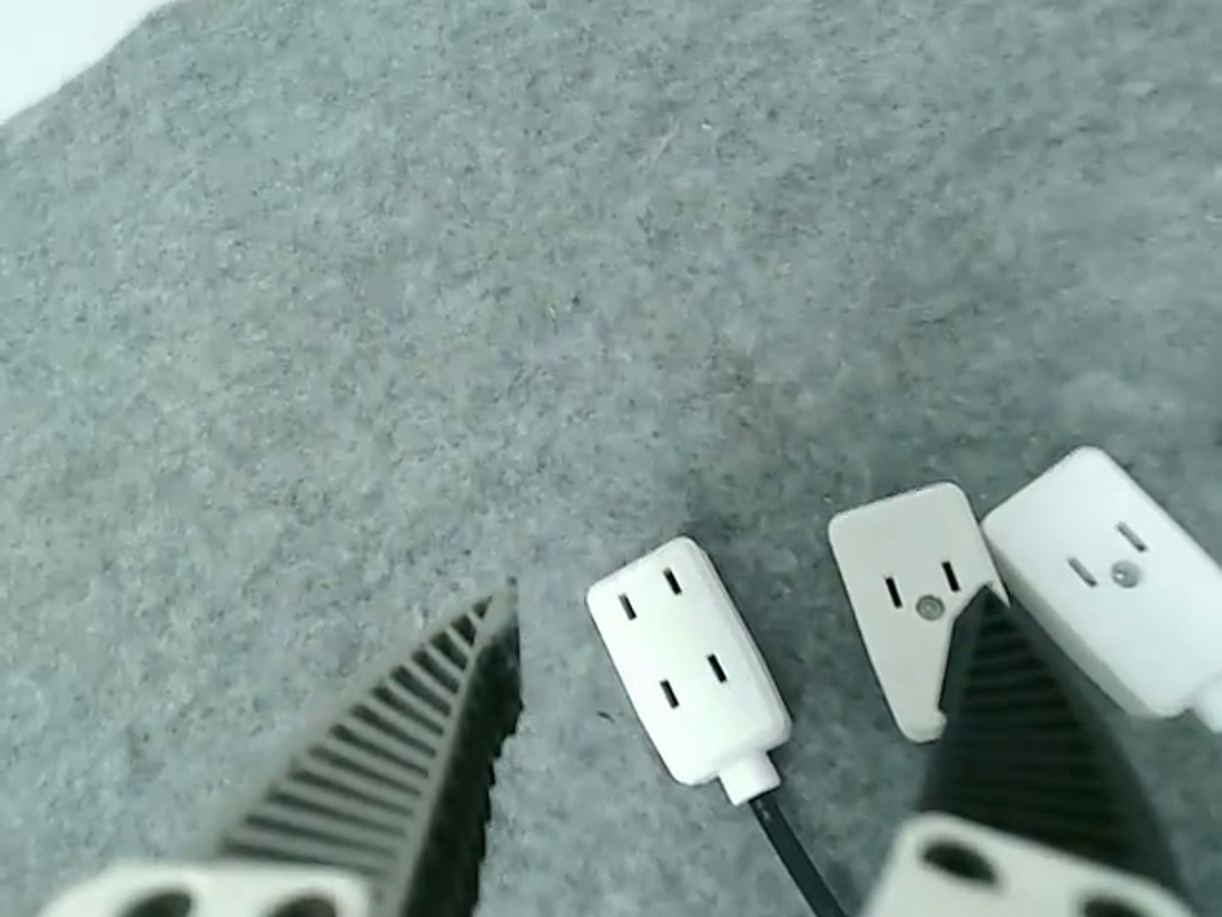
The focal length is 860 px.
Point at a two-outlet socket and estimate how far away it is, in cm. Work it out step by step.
Pixel: (688, 660)
Edge pixels: (634, 561), (757, 795)
Size in pixels = sqrt((757 - 634)^2 + (795 - 561)^2) = 264 px
Real size ≈ 5.4 cm
Distance from the camera = focal length * real size / size in pixels = 860 * 5.4 / 264 = 17.6 cm
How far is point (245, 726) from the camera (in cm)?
22.5
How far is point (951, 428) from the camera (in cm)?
20.2
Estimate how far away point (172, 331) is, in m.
0.274
